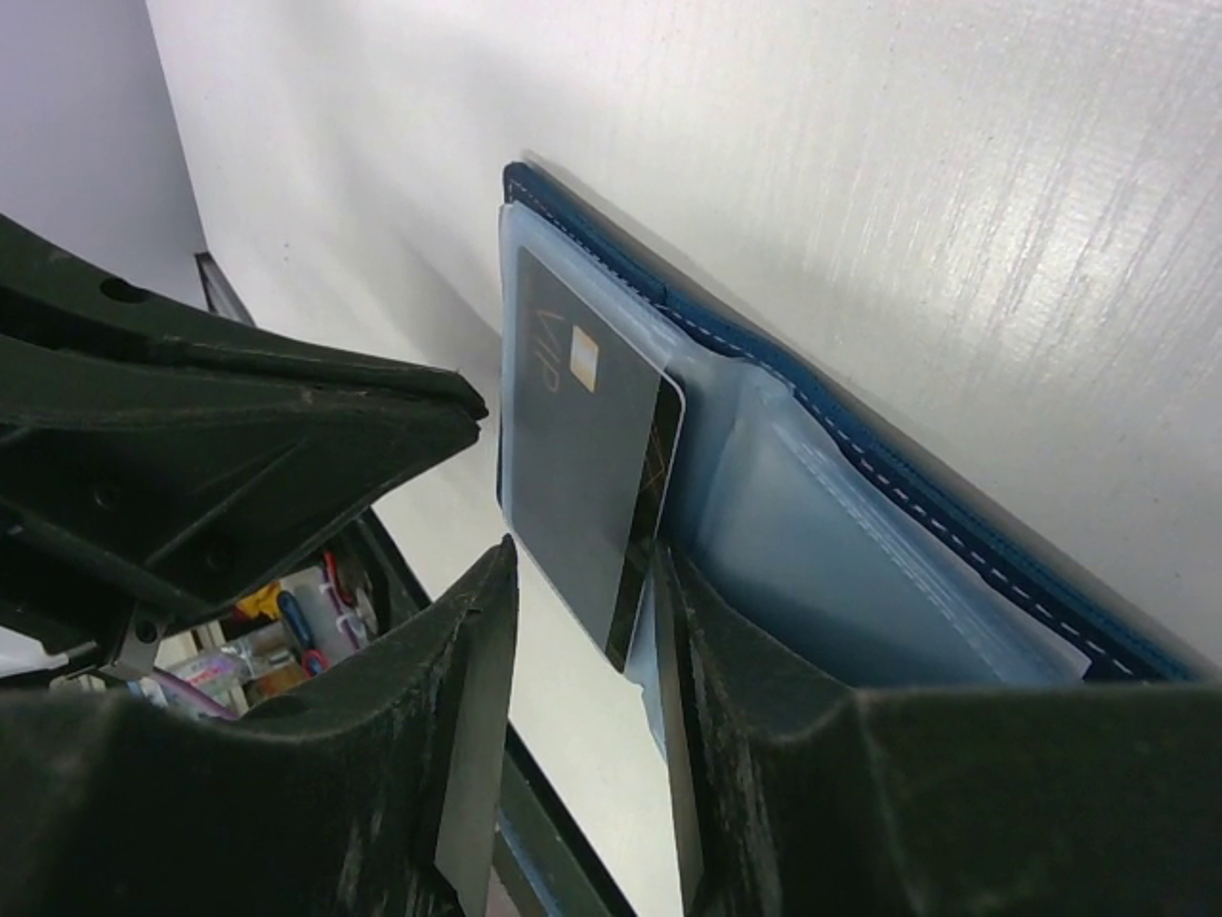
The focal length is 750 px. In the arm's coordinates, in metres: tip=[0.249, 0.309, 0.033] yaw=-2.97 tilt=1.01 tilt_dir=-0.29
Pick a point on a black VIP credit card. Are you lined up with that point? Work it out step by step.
Black VIP credit card: pixel (596, 411)
Going straight down, the gripper lands at: (620, 547)
Offset right in the picture ≈ -0.006 m
Offset up in the picture ≈ 0.028 m
Picture right, in the arm's axes = (cos(yaw), sin(yaw)) = (cos(-2.97), sin(-2.97)) = (-0.985, -0.171)
Picture up, in the arm's axes = (-sin(yaw), cos(yaw)) = (0.171, -0.985)
Move = offset right · picture right + offset up · picture up = -0.006 · (-0.985, -0.171) + 0.028 · (0.171, -0.985) = (0.011, -0.027) m
Target = tip + move = (0.249, 0.309) + (0.011, -0.027) = (0.260, 0.282) m
Distance to move = √(0.011² + (-0.027)²) = 0.029 m
Lined up (within 0.02 m)? 0.029 ≥ 0.02, so no
